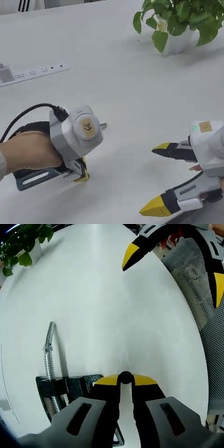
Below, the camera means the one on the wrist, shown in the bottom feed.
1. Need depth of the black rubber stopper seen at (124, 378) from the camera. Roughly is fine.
12cm
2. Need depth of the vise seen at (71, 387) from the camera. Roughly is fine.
11cm
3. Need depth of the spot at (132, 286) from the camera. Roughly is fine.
17cm
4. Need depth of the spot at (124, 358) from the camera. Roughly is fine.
14cm
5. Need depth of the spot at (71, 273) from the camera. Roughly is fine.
19cm
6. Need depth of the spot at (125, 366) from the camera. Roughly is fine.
13cm
